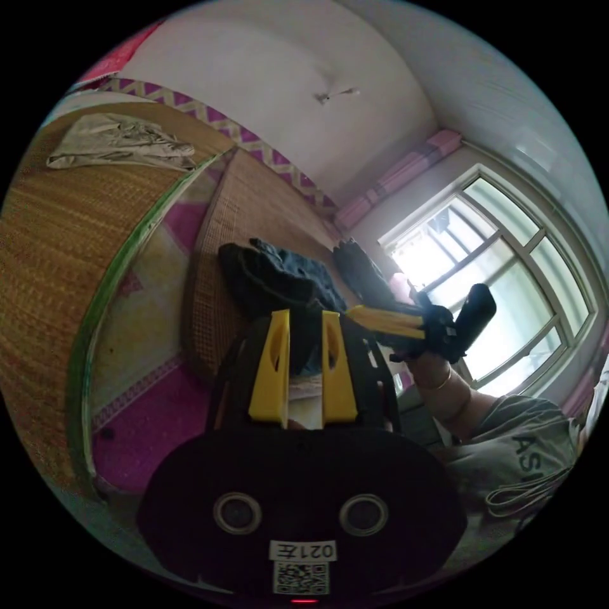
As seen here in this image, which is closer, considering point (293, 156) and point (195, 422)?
point (195, 422)

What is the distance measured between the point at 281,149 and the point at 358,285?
1587 mm

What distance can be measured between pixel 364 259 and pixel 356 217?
1.363m

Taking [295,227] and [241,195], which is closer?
[241,195]

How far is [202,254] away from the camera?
250mm

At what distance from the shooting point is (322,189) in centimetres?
175.6

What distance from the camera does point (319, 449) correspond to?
0.045 metres

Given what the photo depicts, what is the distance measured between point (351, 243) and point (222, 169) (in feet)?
2.200

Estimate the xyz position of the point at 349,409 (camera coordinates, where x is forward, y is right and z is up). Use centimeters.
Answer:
(6.2, 1.7, -3.9)

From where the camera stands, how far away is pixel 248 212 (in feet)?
1.506

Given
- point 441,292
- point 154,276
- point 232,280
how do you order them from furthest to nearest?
point 441,292 → point 232,280 → point 154,276

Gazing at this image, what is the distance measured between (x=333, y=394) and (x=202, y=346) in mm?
166

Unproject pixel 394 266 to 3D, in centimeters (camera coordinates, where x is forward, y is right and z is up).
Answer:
(156.8, 84.9, 41.6)

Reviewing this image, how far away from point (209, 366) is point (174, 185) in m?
0.365

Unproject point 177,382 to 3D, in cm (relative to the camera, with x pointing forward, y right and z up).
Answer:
(13.9, -12.5, -7.1)

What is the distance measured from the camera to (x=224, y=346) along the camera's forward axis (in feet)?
0.650

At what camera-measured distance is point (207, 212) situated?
320mm

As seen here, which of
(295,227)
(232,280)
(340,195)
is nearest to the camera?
(232,280)

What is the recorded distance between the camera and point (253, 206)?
0.512 m

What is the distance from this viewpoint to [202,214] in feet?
1.020

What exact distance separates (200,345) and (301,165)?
6.555 ft

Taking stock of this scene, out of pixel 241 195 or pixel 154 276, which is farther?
pixel 241 195

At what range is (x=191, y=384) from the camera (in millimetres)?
149
